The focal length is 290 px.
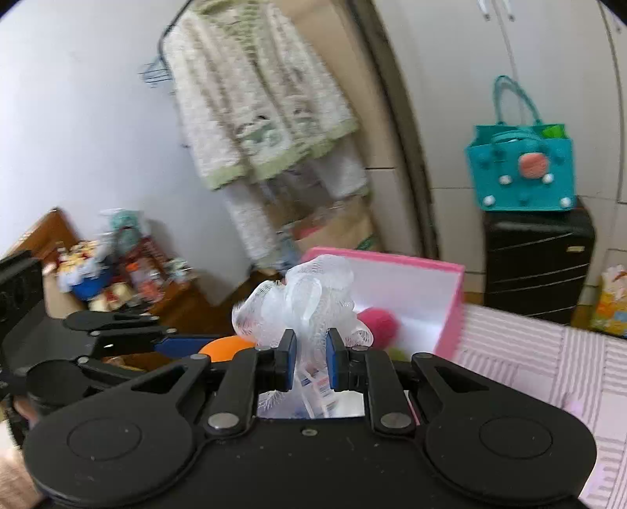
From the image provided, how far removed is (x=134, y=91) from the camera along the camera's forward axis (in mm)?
973

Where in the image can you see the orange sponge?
(225, 349)

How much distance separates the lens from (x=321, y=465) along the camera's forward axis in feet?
0.151

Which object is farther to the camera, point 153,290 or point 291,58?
point 153,290

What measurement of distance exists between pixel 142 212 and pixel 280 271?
0.716 metres

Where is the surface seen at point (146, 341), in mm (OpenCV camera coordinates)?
(-126, 54, 198)

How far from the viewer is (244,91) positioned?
74.0cm

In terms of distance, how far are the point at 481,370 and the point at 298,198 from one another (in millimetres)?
1325

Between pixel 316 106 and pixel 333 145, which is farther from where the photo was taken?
pixel 333 145

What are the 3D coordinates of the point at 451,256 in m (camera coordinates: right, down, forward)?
(0.565, -0.062, 1.067)

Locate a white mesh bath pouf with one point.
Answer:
(302, 298)

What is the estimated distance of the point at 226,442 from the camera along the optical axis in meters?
0.050

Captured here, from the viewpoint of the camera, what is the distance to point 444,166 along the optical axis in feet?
2.779

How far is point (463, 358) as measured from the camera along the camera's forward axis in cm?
30.9

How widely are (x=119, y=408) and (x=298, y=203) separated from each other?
152.5 centimetres

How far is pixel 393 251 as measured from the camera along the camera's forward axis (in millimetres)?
1409

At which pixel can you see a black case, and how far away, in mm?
(537, 266), 633 mm

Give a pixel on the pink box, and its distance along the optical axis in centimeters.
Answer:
[451,309], 24.3 centimeters

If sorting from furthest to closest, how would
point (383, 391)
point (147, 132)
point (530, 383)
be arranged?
point (147, 132)
point (530, 383)
point (383, 391)

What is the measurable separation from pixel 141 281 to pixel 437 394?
1.153 metres

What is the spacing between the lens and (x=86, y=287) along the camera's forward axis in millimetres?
889
